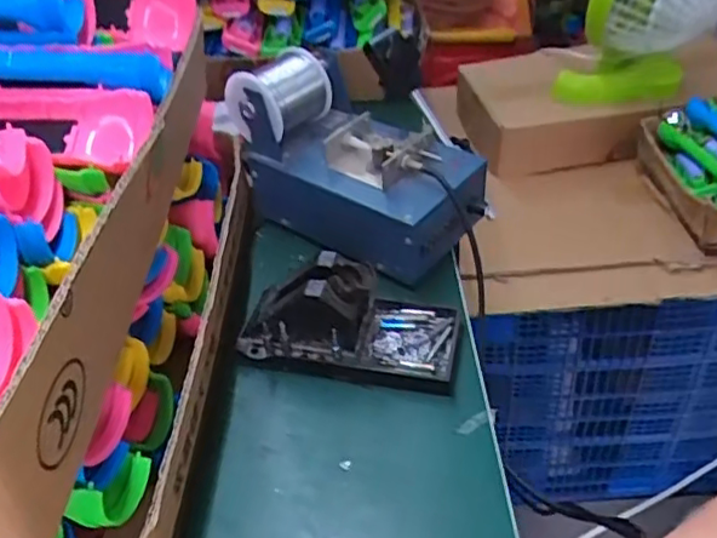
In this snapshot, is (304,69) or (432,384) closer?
(432,384)

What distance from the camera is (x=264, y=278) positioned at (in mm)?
579

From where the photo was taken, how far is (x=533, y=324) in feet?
2.925

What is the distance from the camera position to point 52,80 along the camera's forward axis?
39.7cm

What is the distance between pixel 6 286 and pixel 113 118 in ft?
0.376

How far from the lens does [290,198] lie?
59.2 cm

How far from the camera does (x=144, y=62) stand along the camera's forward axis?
390 mm

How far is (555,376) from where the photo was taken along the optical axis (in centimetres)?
97.8

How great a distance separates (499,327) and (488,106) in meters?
0.323

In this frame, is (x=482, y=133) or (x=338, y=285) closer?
(x=338, y=285)

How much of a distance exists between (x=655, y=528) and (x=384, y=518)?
3.425 feet

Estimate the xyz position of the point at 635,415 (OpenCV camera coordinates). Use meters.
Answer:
(0.419, 0.221, 1.034)

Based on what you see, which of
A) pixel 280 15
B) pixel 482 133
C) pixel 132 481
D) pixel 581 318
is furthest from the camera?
pixel 482 133

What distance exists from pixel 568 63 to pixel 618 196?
0.752ft

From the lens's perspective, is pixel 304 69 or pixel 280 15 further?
pixel 280 15

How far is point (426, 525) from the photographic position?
0.411 meters

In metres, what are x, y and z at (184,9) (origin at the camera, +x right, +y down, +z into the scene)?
(-0.126, -0.189, 0.496)

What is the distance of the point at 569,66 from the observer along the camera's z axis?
3.202 feet

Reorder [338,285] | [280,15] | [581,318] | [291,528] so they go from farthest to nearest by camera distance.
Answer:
[581,318] > [280,15] > [338,285] > [291,528]

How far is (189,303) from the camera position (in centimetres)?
48.5

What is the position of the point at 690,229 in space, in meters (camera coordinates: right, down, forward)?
(0.396, -0.047, 0.814)

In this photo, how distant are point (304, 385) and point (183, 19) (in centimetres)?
28.2

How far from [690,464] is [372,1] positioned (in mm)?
881
